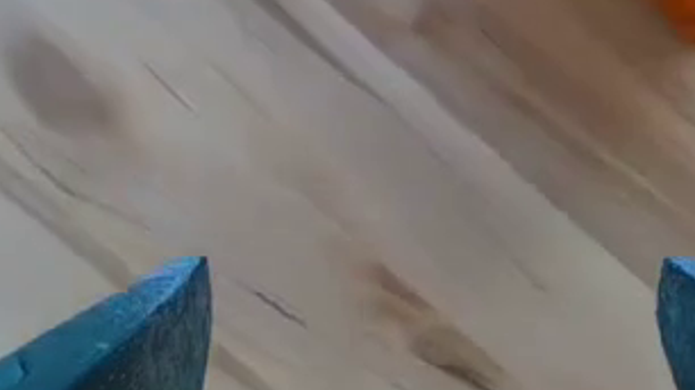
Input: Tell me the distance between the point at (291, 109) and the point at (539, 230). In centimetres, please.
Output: 8 cm.
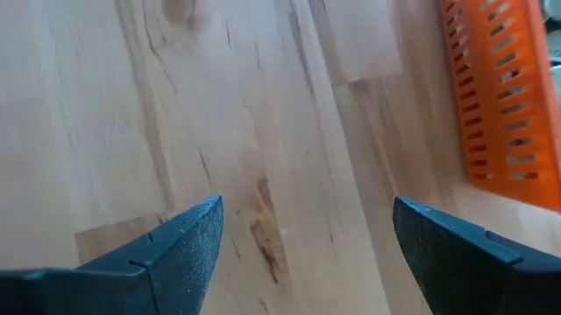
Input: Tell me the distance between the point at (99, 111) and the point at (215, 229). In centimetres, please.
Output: 9 cm.
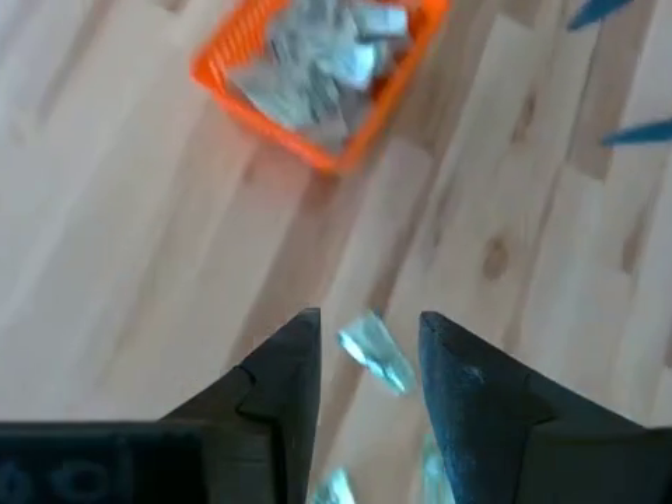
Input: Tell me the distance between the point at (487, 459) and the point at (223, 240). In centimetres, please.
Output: 27 cm.
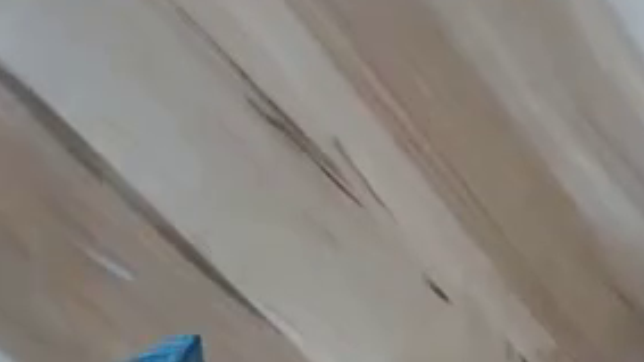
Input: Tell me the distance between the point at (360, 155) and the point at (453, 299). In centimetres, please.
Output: 5 cm.
